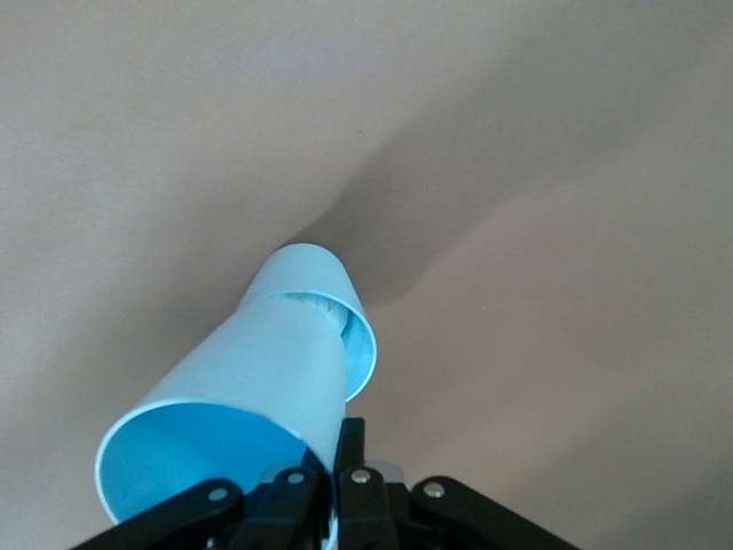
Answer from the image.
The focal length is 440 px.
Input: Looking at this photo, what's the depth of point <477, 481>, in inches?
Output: Its depth is about 15.2 inches.
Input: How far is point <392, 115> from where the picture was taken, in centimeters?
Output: 25.0 centimeters, roughly.
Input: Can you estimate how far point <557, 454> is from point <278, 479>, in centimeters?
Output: I get 34.7 centimeters.
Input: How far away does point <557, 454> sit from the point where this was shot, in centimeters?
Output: That's 38.8 centimeters.
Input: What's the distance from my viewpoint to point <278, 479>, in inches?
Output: 4.6 inches from the camera.
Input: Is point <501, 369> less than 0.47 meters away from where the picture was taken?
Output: Yes
